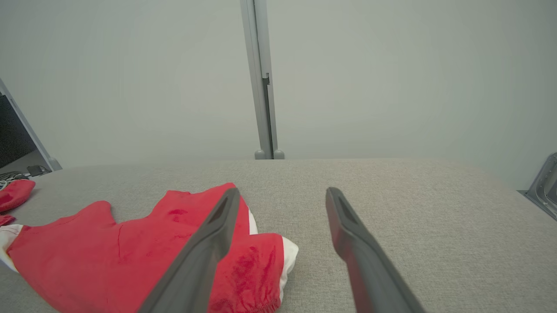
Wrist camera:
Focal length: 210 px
What's the z-distance of the spot at 486,277 from the camera (centimeters)? Just the number.
Answer:
21.2
For this image, determine the depth of the spot at 123,222. I need it in centimeters. Just the number.
Answer:
27.0
Between the spot at 208,260 and the spot at 87,14, what's closest to the camera?
Answer:
spot at 208,260
Please give distance of the spot at 123,222 from the spot at 208,260. I need it in centimeters. Just the number.
Answer:
26.7
